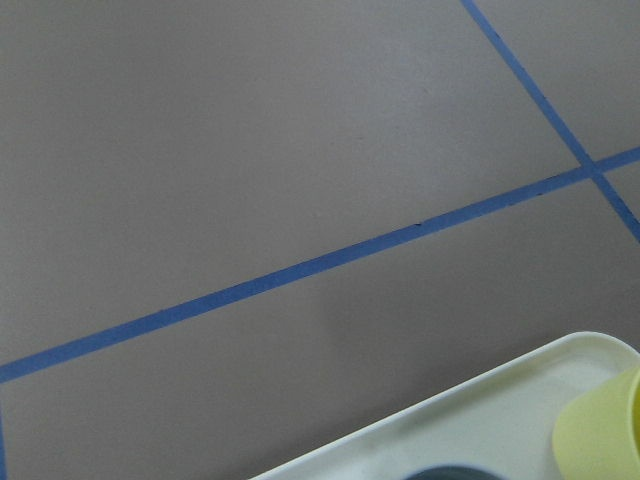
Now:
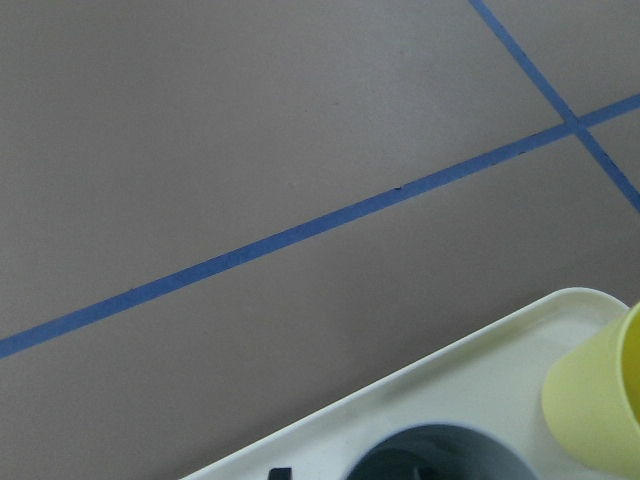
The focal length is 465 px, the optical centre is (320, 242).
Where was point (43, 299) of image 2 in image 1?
[77, 316]
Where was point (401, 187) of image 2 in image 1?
[422, 223]
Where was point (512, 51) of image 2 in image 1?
[533, 94]
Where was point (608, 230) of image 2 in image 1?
[621, 274]
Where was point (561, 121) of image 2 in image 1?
[578, 165]
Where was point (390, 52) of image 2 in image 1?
[415, 90]
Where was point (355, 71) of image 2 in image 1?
[381, 107]
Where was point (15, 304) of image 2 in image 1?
[50, 320]
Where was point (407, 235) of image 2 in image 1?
[426, 270]
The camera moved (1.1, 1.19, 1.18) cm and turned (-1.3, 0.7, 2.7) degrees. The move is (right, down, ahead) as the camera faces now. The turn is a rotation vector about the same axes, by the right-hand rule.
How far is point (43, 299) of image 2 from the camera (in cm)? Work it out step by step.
In image 1: (77, 316)
Lens distortion: small
With the camera's turn undone = (77, 316) rotated by (1.3, -0.7, -2.7) degrees = (74, 317)
Disparity in x = 74 - 43 = 31 px
Pixels from centre = 74 - 320 = -246 px
Depth = (focal length · move right - pixels from centre · move ahead) / disparity = (465 · 1.1 - (-246) · 1.18) / 31 = (511.5 - (-290.28)) / 31 = 801.78 / 31 = 25.9 cm
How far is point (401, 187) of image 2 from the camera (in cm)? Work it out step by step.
In image 1: (422, 223)
Lens distortion: small
With the camera's turn undone = (422, 223) rotated by (1.3, -0.7, -2.7) degrees = (415, 208)
Disparity in y = 208 - 187 = 21 px
Pixels from centre = 208 - 242 = -34 px
Depth = (focal length · move down - pixels from centre · move ahead) / disparity = (465 · 1.19 - (-34) · 1.18) / 21 = (553.35 - (-40.12)) / 21 = 593.47 / 21 = 28.3 cm
